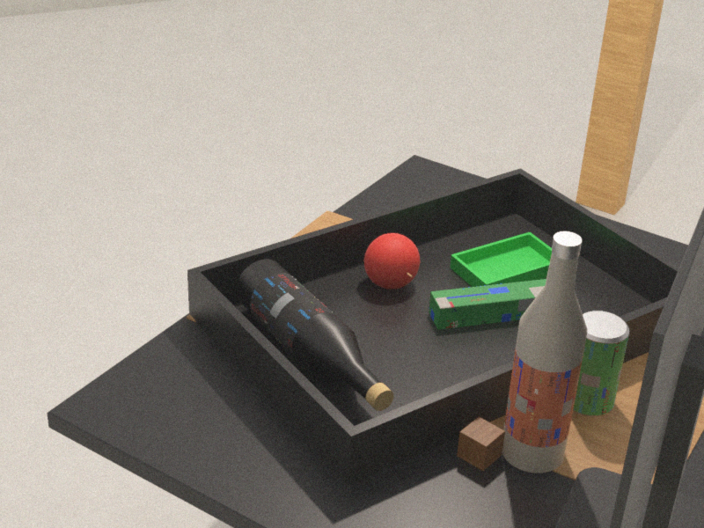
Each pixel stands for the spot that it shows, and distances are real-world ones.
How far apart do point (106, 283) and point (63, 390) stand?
0.413 m

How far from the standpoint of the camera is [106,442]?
1.383m

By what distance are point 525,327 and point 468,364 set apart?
0.264 metres

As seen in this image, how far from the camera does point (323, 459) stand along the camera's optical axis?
4.502ft

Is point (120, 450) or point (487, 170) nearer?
point (120, 450)

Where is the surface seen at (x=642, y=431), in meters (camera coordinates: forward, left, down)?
(0.837, -0.211, 0.122)

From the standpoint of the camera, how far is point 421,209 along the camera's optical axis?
176.0 centimetres

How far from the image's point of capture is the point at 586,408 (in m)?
1.446

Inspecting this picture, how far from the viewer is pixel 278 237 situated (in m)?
3.023

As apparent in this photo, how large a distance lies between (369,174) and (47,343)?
3.719 feet

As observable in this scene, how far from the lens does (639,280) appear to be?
1688mm

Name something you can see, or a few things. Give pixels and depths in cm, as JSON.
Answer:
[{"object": "can", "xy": [601, 363], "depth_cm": 140.7}]

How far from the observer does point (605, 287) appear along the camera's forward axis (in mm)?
1709

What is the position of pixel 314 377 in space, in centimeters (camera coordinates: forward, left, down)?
(149.9, 4.9, 14.8)

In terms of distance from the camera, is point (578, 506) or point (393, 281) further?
point (393, 281)

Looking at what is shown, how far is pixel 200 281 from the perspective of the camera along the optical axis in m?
1.549

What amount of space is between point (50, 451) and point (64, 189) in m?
1.085

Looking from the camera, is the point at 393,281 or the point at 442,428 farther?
the point at 393,281
